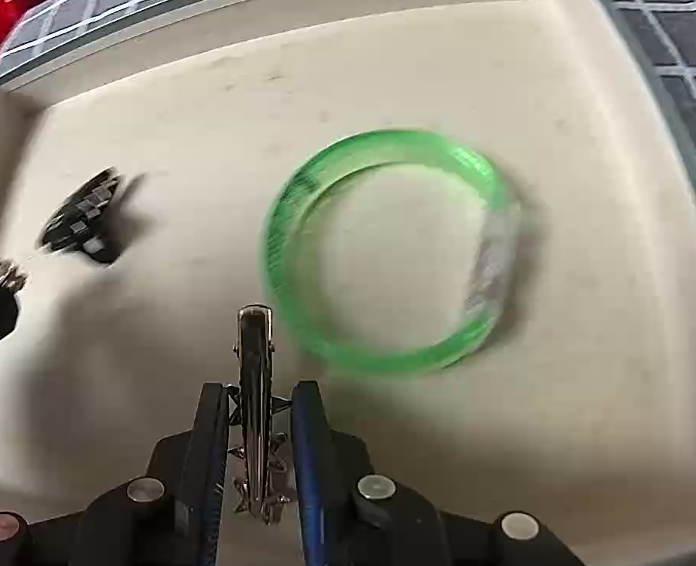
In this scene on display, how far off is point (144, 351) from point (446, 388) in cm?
9.8

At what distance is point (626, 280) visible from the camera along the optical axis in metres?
0.129

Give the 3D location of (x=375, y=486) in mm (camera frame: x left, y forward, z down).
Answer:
(-6, 75, 34)

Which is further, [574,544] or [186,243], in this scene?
[186,243]

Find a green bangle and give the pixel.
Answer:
(390,250)

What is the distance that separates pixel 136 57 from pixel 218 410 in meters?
0.179

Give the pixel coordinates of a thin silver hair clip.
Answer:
[255, 408]

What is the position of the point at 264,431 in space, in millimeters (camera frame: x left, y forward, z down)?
(20, 113, 37)

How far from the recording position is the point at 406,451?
0.125 m

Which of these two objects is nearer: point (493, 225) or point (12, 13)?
point (493, 225)

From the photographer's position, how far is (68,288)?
0.164 meters

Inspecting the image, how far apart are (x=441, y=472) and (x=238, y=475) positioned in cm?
5.5

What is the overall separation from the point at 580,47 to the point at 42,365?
9.66 inches

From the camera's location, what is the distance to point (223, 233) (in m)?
0.157

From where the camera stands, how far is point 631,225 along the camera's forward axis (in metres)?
0.134

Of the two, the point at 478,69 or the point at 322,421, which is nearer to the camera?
the point at 322,421

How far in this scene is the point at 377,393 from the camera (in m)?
0.131

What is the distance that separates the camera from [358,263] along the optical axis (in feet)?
0.475

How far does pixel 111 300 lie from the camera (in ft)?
0.516
